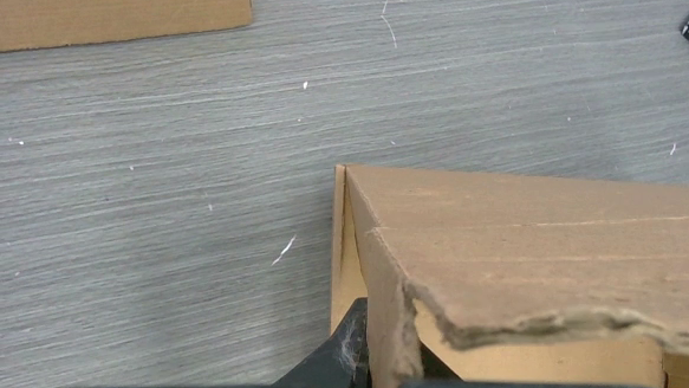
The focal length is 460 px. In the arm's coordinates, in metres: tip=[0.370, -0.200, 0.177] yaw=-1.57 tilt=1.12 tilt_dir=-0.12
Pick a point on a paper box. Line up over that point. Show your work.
Paper box: pixel (51, 6)
Where the gripper would land: (318, 332)
Error right in the image ≈ -0.168 m
Error up in the image ≈ 0.186 m
Image right, in the arm's axes = (cos(yaw), sin(yaw)) = (cos(-1.57), sin(-1.57)) = (0.001, -1.000)
Image up, in the arm's axes = (-sin(yaw), cos(yaw)) = (1.000, 0.001)
Move = error right * image right + error up * image up = -0.168 * (0.001, -1.000) + 0.186 * (1.000, 0.001) = (0.186, 0.168) m
Goal = tip + move = (0.370, -0.200) + (0.186, 0.168) = (0.556, -0.032) m
Length of the move = sqrt(0.186^2 + 0.168^2) = 0.251 m
Lined up before the move (within 0.02 m)? 0.251 >= 0.02, so no
